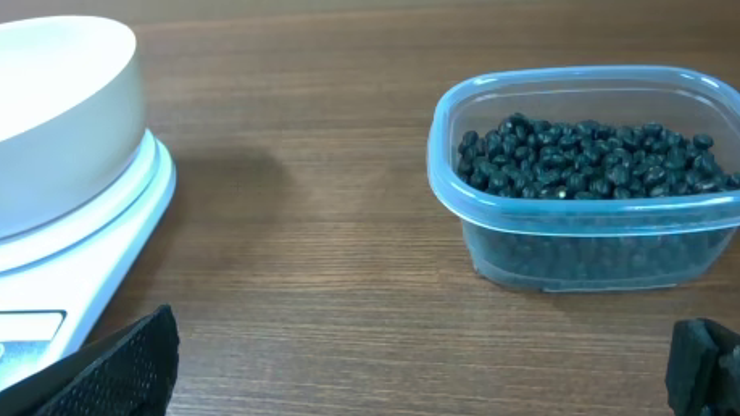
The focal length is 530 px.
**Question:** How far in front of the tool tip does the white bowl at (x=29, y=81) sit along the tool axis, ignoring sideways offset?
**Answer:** 258 millimetres

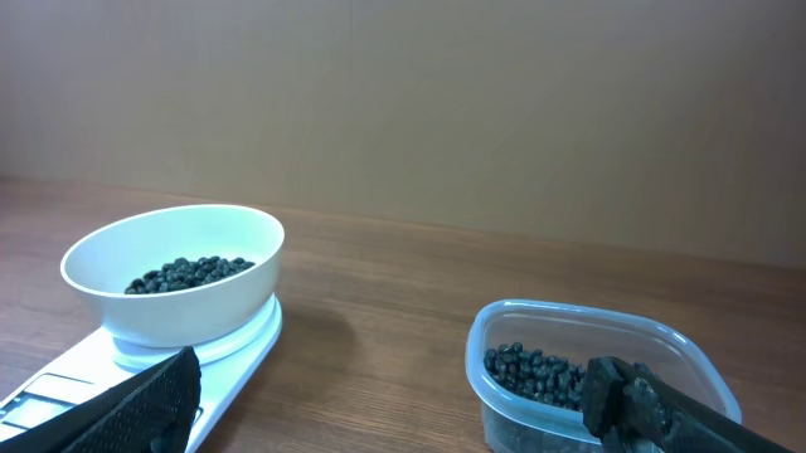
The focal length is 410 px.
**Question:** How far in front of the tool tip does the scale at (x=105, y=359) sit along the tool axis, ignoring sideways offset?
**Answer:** 176 millimetres

